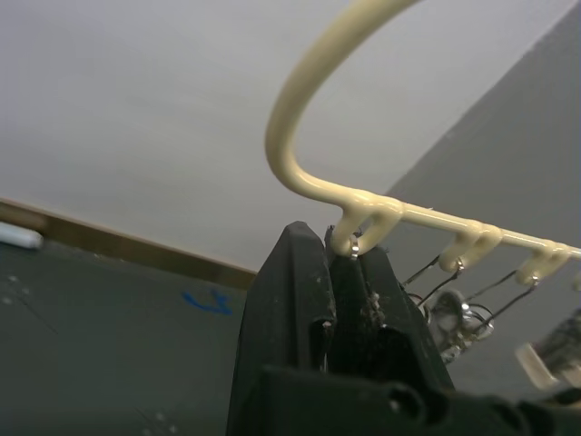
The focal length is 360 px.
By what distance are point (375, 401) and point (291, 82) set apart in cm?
6.3

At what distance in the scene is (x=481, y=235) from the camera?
10.0 cm

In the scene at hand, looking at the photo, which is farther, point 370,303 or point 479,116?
point 479,116

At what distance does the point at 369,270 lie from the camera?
2.92 inches

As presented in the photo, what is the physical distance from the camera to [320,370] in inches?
2.39

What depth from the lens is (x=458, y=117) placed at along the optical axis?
3.197ft

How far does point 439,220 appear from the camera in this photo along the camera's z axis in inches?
3.65

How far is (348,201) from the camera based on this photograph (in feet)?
0.260

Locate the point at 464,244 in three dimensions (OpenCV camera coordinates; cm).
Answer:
(5.0, 0.7, 10.1)

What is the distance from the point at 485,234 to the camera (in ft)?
0.332

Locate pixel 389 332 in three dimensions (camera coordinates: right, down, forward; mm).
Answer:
(18, 20, 63)

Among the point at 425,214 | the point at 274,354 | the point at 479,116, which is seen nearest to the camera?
the point at 274,354

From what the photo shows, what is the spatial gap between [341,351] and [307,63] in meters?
0.060

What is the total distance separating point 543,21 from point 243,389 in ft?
3.652

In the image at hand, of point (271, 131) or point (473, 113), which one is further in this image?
point (473, 113)

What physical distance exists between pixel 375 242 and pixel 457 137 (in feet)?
3.237

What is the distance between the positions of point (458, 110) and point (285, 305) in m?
1.058

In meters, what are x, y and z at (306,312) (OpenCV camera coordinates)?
(0.003, 0.016, 0.063)

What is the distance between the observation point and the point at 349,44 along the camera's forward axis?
7.8 centimetres

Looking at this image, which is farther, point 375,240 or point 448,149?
point 448,149

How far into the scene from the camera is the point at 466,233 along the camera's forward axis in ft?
0.322

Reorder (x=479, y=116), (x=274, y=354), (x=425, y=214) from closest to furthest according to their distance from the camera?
(x=274, y=354) → (x=425, y=214) → (x=479, y=116)
